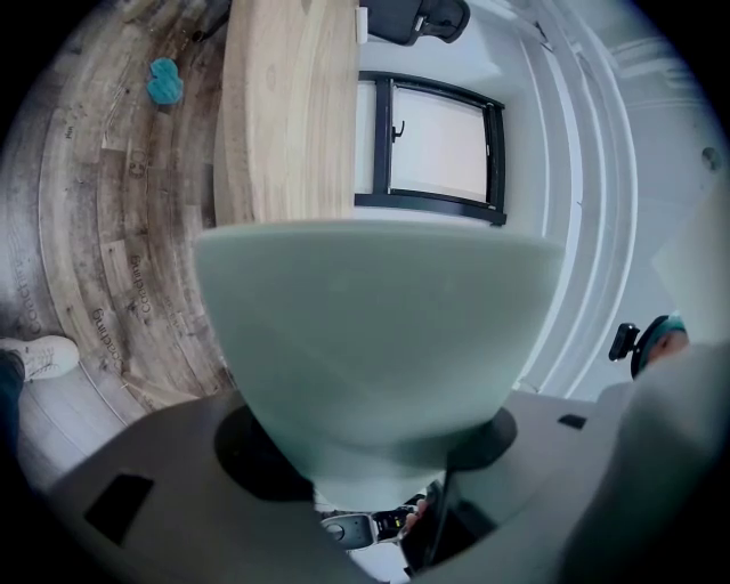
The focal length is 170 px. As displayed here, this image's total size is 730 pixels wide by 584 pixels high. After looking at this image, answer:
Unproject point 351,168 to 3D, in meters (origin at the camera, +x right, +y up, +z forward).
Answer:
(-0.049, 0.438, 0.529)

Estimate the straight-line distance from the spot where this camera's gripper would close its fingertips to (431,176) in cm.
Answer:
117.3

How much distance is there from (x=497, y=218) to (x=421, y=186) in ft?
1.83

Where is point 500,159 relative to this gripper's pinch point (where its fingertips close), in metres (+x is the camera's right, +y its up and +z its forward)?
(0.900, 0.956, 0.701)

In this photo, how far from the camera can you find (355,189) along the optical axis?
3.009 feet

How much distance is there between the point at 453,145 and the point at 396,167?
0.42m

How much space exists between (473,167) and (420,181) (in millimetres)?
402

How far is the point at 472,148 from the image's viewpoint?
0.82 meters

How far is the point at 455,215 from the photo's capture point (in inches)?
36.44

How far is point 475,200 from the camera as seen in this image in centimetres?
93.8

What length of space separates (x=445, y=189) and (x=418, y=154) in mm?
276

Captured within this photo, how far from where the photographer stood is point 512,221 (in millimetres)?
879

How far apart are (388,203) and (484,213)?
630 mm

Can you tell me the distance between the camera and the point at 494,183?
2.864 feet

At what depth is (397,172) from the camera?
90.2 cm

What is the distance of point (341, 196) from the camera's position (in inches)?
14.58

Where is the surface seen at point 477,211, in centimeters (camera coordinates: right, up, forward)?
(70.0, 50.8, 91.5)

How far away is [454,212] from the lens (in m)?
0.92

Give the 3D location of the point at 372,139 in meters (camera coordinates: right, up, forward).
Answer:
(0.039, 0.897, 0.815)

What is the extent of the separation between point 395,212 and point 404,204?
0.10 meters
